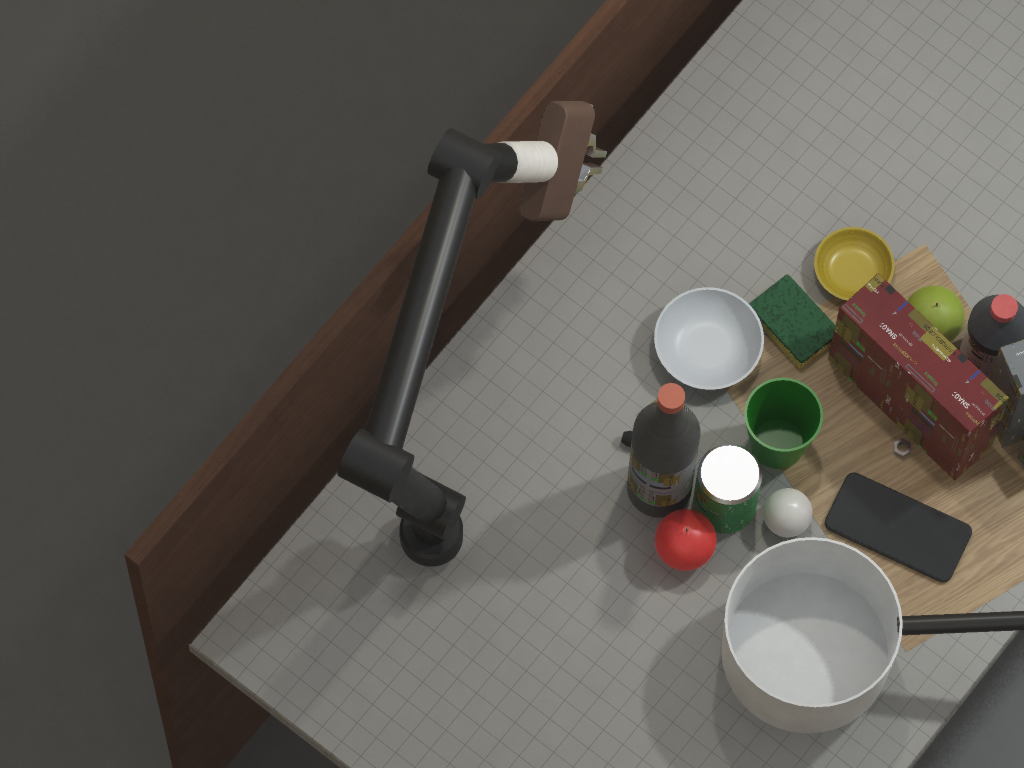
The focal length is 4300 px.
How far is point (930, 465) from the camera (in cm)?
501.8
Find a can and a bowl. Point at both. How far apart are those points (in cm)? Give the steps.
Can: pixel (728, 487), depth ≈ 488.9 cm
Bowl: pixel (709, 338), depth ≈ 506.6 cm
Offset in the image plane ≈ 17.2 cm
Depth offset = 506.6 - 488.9 = 17.7 cm
Straight-line distance = √(offset in the image plane² + depth offset²) = √(17.2² + 17.7²) = 24.7 cm
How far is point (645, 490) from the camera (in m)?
4.919
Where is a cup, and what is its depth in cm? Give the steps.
Location: (782, 421)
Edge pixels: (754, 454), (804, 384)
Apparent size = √((804 - 754)² + (454 - 384)²) = 86 px
Actual size ≈ 9.9 cm
Depth = focal length × actual size / apparent size = 4300 × 9.9 / 86 = 495.0 cm
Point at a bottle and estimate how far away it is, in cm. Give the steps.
Location: (663, 454)
Edge pixels: (631, 445), (696, 455)
Apparent size = √((696 - 631)² + (455 - 445)²) = 66 px
Actual size ≈ 7.4 cm
Depth = focal length × actual size / apparent size = 4300 × 7.4 / 66 = 482.1 cm
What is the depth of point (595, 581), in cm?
496.3
